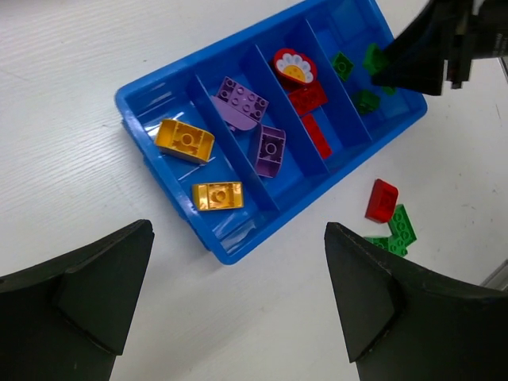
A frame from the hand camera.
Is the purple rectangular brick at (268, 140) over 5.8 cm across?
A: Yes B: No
B
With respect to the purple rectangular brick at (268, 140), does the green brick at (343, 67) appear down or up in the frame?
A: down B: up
B
